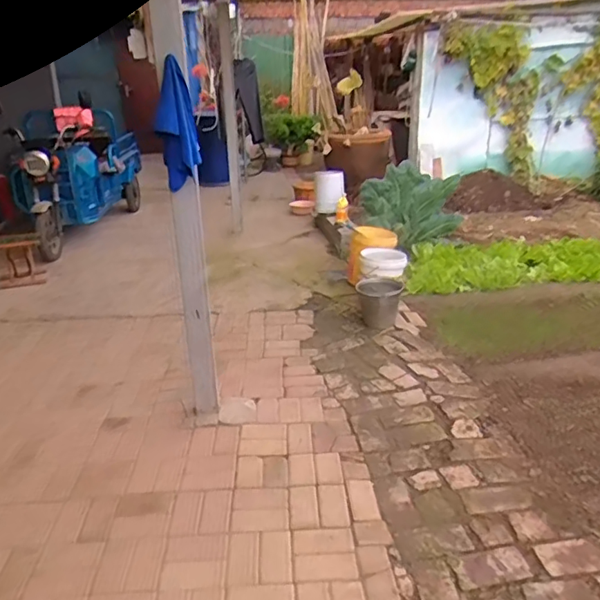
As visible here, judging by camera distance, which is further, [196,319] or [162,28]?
[196,319]

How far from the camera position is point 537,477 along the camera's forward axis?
1.825m

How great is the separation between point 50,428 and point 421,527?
1.434m

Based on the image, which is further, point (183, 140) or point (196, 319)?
point (196, 319)

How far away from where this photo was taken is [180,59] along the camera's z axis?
5.272ft

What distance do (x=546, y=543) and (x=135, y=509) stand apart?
1.264 meters

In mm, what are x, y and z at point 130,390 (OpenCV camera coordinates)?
(-725, 387, 2299)

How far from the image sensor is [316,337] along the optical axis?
261.4 centimetres

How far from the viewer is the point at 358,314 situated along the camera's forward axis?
288.1 cm

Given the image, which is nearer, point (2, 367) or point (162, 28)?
point (162, 28)

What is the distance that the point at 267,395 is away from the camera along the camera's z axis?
88.79 inches

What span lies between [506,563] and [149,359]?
1.683 m

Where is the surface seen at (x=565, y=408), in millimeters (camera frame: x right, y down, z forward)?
(1091, 448, 2205)

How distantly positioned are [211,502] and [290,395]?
2.008 feet

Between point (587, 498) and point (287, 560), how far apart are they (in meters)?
1.002

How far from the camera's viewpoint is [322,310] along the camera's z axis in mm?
2887

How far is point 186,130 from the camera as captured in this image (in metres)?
1.663

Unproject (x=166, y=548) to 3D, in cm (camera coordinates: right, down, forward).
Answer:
(-39.7, 73.7, 158.9)

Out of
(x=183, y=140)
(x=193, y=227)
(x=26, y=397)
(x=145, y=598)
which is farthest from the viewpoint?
(x=26, y=397)

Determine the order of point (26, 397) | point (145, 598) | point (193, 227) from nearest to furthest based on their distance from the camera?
point (145, 598)
point (193, 227)
point (26, 397)

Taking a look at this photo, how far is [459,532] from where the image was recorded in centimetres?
165.4

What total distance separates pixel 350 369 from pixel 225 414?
24.58 inches

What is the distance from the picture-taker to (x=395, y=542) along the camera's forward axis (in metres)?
1.623
